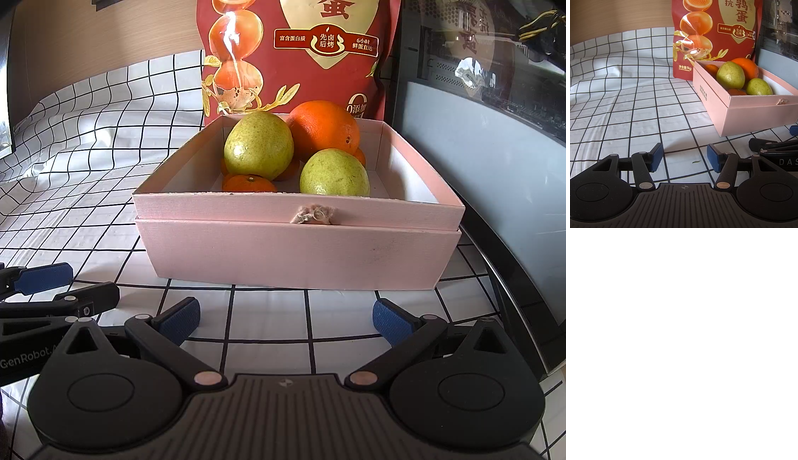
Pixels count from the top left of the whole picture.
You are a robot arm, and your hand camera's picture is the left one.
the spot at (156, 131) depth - 0.355 meters
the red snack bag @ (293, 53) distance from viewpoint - 0.246 meters
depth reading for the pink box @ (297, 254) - 0.152 meters
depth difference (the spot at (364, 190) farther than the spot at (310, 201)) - 0.065 meters
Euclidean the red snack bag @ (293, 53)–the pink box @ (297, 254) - 0.239 meters
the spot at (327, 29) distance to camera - 0.222 meters
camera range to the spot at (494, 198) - 0.152 meters
